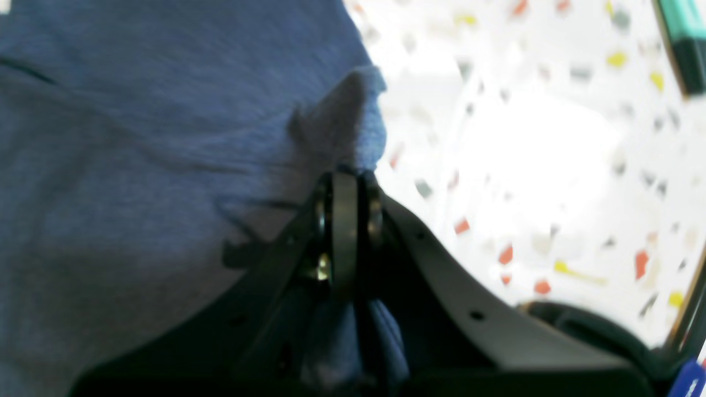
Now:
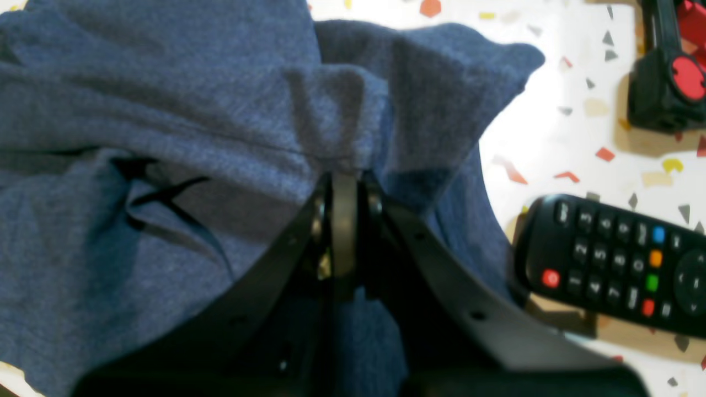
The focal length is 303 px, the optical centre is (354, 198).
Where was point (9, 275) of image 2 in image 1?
out of view
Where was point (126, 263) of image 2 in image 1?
out of view
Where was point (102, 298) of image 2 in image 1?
out of view
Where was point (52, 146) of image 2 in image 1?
out of view
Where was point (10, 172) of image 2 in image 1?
out of view
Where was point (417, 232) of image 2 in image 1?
on the gripper
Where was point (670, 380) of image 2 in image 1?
out of view
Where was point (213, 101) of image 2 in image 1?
out of view
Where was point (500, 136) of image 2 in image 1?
out of view
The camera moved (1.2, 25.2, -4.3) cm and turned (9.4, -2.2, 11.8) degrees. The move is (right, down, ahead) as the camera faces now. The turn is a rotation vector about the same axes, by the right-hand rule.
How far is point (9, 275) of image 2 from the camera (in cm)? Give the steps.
Same point in image 1: out of view, so can't triangulate
Depth ≈ 13.0 cm
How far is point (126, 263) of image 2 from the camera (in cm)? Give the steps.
Same point in image 1: out of view, so can't triangulate
Depth ≈ 13.7 cm
